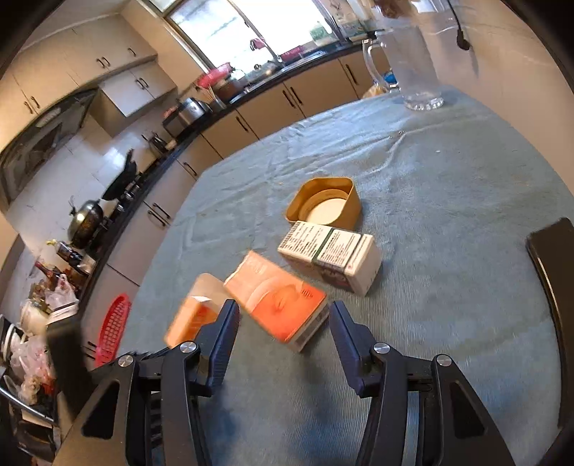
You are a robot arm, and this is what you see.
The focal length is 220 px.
est. distance the spot at (371, 140) to the spot at (345, 310) (centimetres):
27.0
the spot at (243, 225) to the spot at (118, 117) straight line (centimetres):
165.4
distance camera to the spot at (243, 225) (centimetres):
30.6
the spot at (122, 136) camera distance (centimetres):
129.6
the spot at (172, 231) observed depth (centimetres):
45.9
the spot at (172, 231)–the spot at (396, 315) distance (centimetres):
47.2
